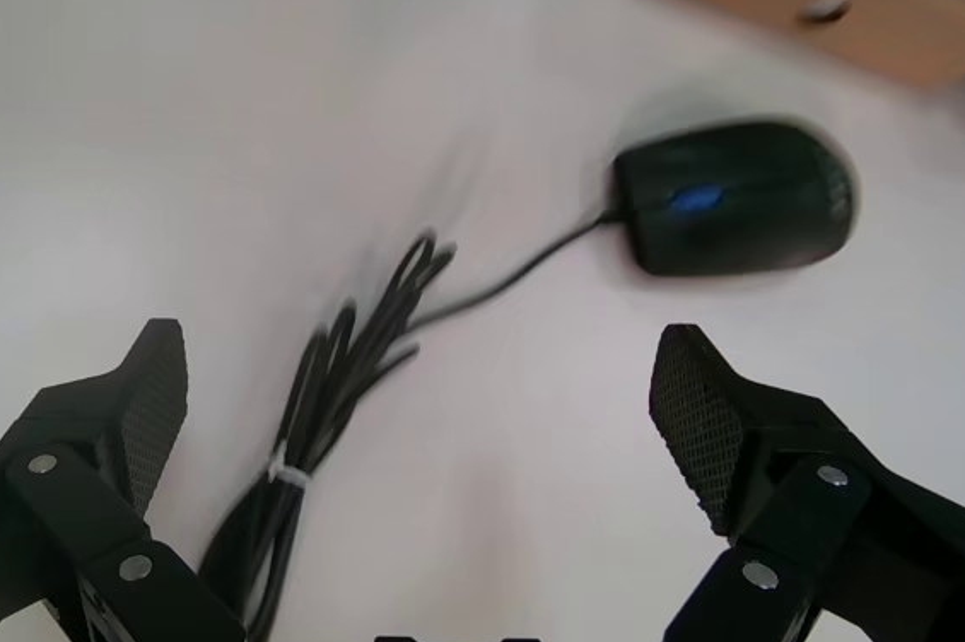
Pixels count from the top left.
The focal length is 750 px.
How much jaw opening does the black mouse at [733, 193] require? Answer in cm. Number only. 5.4
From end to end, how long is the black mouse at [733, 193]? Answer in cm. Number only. 8.6
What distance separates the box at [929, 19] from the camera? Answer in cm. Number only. 30.1
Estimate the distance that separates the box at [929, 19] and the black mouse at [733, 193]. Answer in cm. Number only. 13.1
